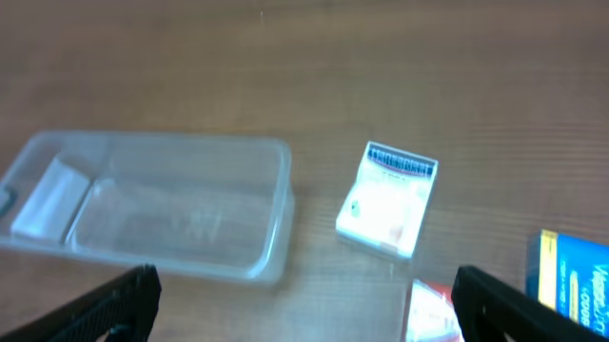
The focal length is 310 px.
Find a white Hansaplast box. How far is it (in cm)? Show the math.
Pixel: (379, 219)
Opposite edges: (351, 189), (424, 211)
Span in the image = √((424 − 351)² + (211 − 189)²) = 76 px
Actual span ≈ 7.6 cm
Depth = focal length × actual span / span in the image = 310 × 7.6 / 76 = 31.0 cm
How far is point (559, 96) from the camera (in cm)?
38.8
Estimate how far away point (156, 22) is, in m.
0.61
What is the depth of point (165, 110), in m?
0.49
